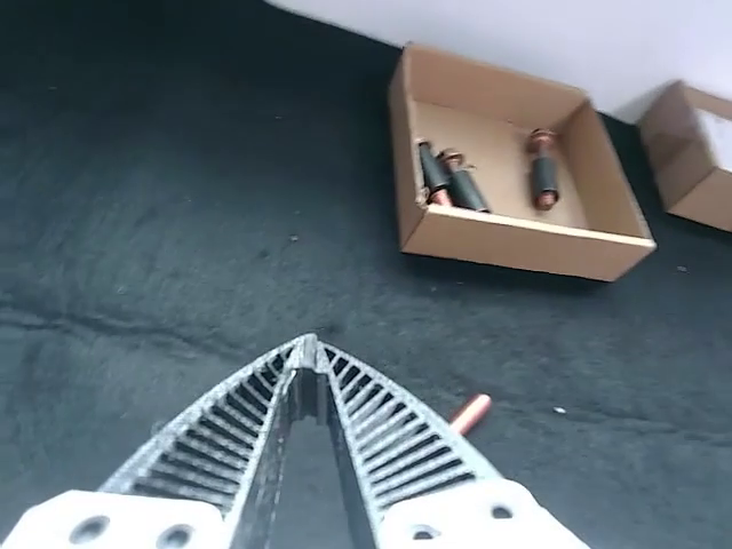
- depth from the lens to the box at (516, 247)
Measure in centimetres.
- About 29.7 cm.
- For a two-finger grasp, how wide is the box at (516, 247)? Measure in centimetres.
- Roughly 15.4 cm.
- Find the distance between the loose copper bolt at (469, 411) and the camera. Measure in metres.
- About 0.237 m.
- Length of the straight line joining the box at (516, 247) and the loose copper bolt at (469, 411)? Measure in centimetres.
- 10.6 cm
